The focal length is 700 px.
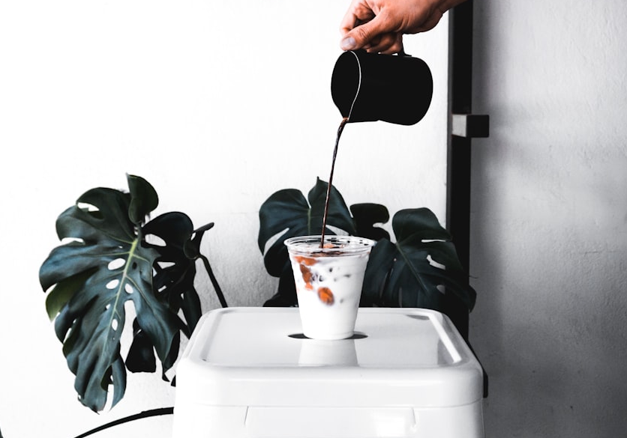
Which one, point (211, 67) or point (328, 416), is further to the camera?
point (211, 67)

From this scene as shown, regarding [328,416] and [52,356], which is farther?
[52,356]

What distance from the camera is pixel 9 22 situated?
133cm

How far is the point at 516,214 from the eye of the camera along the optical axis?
1385 millimetres

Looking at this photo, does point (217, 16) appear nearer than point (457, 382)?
No

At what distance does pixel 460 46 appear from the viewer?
1.29 metres

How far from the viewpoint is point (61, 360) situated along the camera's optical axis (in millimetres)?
1394

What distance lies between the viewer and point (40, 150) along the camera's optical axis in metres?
1.36

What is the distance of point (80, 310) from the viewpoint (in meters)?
1.07

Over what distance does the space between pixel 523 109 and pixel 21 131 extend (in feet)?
3.18

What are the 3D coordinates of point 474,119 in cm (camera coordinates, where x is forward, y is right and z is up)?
(119, 27, 17)

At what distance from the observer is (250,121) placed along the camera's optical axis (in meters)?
1.36

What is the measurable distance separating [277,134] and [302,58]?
15cm

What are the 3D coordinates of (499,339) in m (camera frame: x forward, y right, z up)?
(1.41, 0.38, -0.24)

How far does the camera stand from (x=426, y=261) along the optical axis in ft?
3.77

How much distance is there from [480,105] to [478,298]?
1.26 ft

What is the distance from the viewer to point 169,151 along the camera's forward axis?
136 cm

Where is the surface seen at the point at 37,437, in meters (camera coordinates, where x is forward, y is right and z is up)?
(1.41, -0.55, -0.44)

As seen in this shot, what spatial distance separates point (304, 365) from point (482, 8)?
0.87 m

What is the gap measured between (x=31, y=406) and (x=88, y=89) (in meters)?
0.64

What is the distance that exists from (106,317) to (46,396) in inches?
18.1
